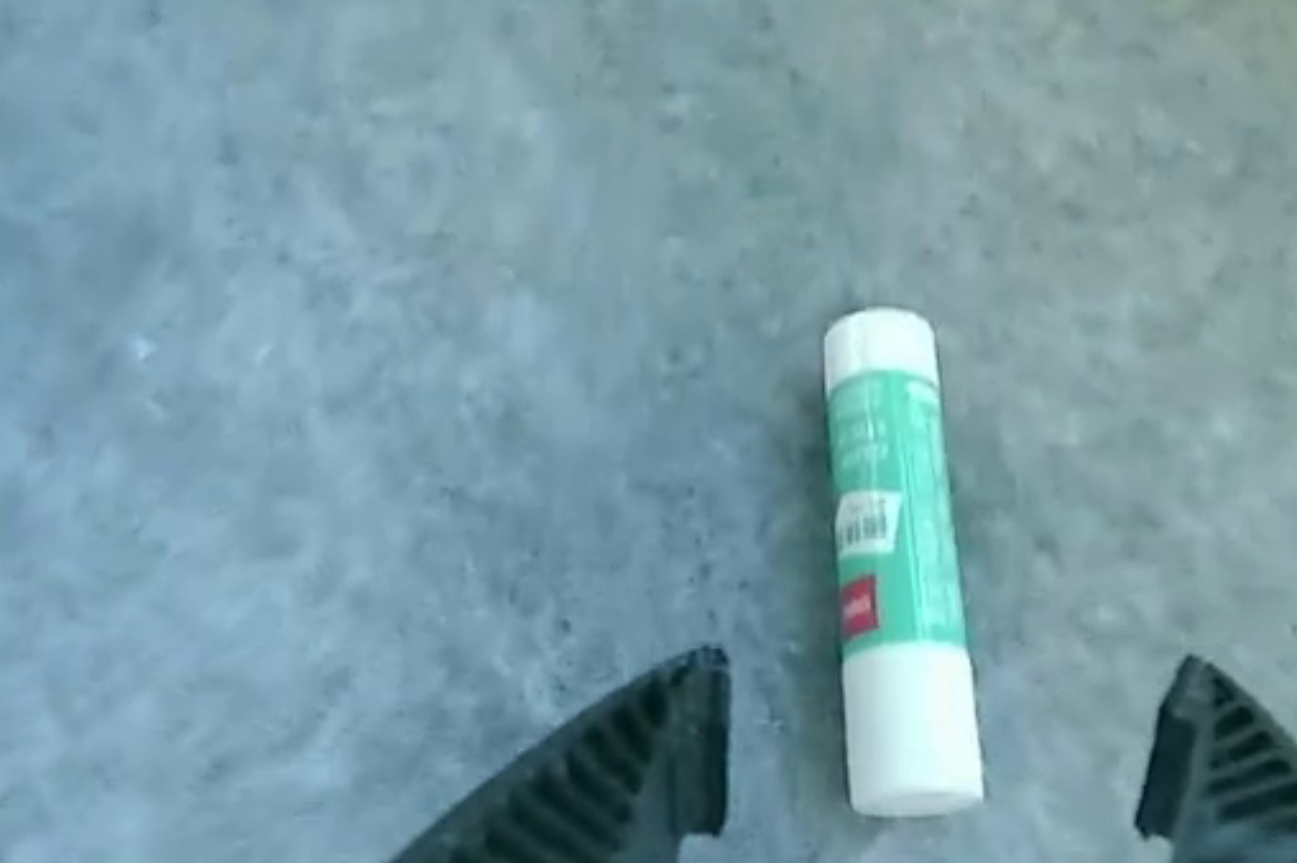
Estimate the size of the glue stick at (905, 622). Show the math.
Actual size: about 8.6 cm
Edges: (886, 311), (918, 815)
Apparent size = sqrt((918 - 886)^2 + (815 - 311)^2) = 505 px
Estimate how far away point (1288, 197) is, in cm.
25.5
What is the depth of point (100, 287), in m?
0.203
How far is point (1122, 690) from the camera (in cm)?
19.4
